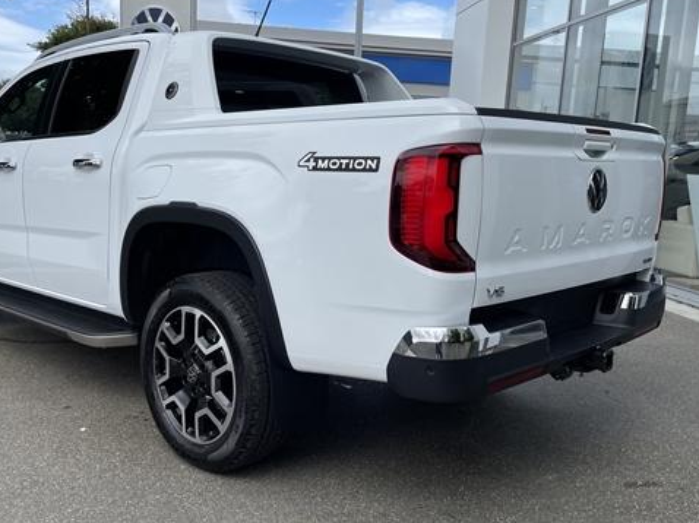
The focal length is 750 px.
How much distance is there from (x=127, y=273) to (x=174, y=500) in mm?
1136

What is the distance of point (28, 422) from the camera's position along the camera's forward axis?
3820 mm

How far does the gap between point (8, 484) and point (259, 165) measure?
1734 mm

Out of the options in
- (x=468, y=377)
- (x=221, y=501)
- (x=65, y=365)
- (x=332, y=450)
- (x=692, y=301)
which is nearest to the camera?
(x=468, y=377)

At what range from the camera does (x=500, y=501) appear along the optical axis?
3.20m

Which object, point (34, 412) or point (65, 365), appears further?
point (65, 365)

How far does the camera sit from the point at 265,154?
291cm

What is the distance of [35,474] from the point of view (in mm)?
3233

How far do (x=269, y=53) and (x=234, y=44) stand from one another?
333mm

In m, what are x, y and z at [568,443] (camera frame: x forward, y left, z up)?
(3.89, -1.12, -0.93)

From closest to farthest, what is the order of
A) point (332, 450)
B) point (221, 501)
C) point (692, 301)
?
point (221, 501)
point (332, 450)
point (692, 301)

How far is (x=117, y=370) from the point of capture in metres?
4.78

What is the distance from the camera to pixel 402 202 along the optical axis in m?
2.53

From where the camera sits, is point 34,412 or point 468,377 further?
point 34,412

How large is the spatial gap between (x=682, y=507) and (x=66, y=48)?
408cm

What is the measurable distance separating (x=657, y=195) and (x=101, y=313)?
2.91m

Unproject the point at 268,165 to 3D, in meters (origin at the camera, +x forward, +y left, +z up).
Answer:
(2.90, 0.32, 0.37)

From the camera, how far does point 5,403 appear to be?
161 inches

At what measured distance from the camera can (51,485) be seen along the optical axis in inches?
123

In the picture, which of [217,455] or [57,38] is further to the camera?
[57,38]

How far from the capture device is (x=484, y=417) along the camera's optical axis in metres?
4.17

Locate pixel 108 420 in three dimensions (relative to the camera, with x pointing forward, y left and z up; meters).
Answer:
(3.90, 1.27, -0.84)

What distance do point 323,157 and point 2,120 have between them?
3.11m
